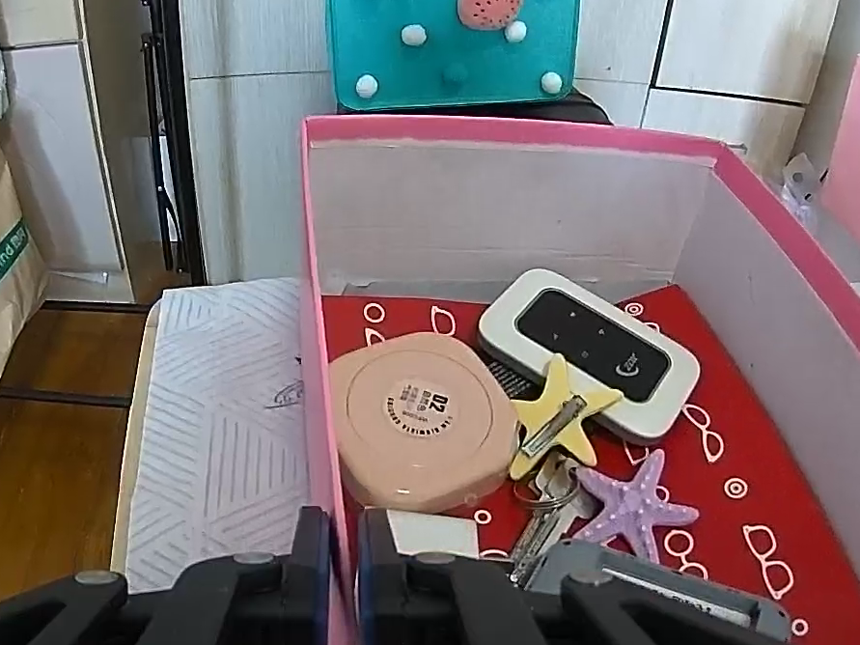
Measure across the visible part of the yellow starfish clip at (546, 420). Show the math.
Actual span ≈ 3.3 cm
Opposite edges: (514, 407), (588, 439)
Span in pixels = sqrt((588 - 514)^2 + (439 - 407)^2) = 81 px
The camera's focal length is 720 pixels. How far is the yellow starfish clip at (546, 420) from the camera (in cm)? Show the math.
Depth = focal length * actual span / span in pixels = 720 * 3.3 / 81 = 29.3 cm
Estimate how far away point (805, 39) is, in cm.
92.9
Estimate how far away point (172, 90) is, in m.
0.988
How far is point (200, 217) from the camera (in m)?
1.113
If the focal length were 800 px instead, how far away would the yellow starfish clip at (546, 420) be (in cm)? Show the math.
Depth = focal length * actual span / span in pixels = 800 * 3.3 / 81 = 32.6 cm
